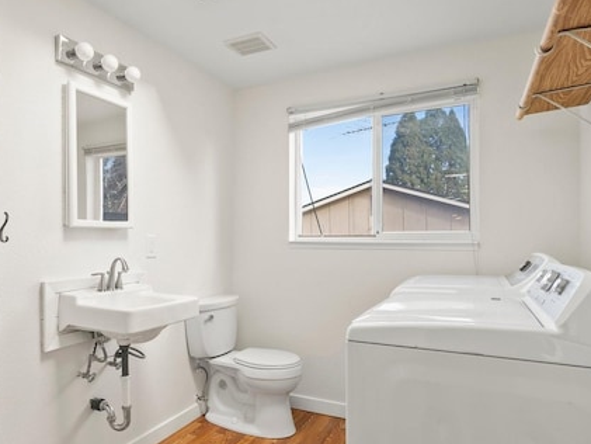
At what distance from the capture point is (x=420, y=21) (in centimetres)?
233

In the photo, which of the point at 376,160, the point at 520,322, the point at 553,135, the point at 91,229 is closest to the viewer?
the point at 520,322

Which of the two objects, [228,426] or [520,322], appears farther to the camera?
[228,426]

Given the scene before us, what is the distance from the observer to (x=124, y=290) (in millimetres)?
1993

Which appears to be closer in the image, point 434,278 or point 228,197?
point 434,278

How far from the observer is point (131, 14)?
6.91 ft

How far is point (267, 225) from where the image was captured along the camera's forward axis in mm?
3027

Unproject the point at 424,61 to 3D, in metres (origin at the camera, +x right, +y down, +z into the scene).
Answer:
(0.76, -0.96, 2.69)

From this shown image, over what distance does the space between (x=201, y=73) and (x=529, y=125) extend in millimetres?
1988

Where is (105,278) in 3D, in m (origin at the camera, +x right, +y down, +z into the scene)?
(-0.92, 0.28, 1.92)

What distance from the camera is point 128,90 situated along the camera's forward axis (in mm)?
2155

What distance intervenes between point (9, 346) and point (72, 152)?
0.88 m

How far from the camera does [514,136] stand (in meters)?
2.51

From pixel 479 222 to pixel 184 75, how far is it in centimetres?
199

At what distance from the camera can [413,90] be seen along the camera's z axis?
270 centimetres

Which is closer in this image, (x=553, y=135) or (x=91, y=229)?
(x=91, y=229)

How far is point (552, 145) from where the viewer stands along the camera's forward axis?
95.9 inches

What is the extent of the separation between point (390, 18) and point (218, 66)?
1.11m

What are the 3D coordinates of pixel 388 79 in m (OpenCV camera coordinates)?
(0.56, -0.89, 2.77)

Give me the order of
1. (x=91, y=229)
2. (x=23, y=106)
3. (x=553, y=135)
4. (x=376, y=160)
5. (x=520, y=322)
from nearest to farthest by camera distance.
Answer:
(x=520, y=322), (x=23, y=106), (x=91, y=229), (x=553, y=135), (x=376, y=160)

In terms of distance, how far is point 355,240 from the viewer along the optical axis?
9.12 ft

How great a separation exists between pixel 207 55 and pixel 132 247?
128 centimetres

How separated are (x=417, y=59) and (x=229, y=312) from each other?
78.4 inches
